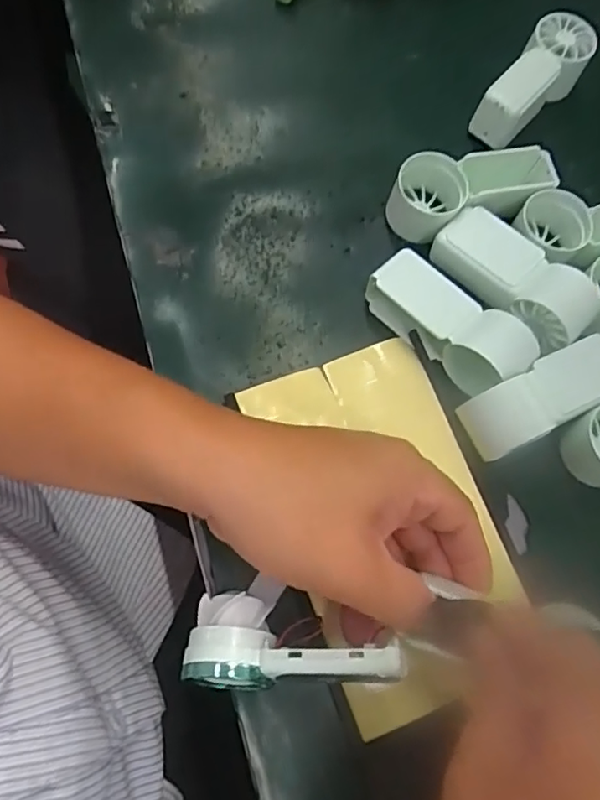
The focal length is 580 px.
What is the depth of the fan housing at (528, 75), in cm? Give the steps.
Edge pixels: (582, 18), (487, 146)
Real size ~ 10.1 cm
Apparent size = sqrt((582 - 487)**2 + (146 - 18)**2) = 159 px
Depth = focal length * real size / apparent size = 580 * 10.1 / 159 = 36.8 cm
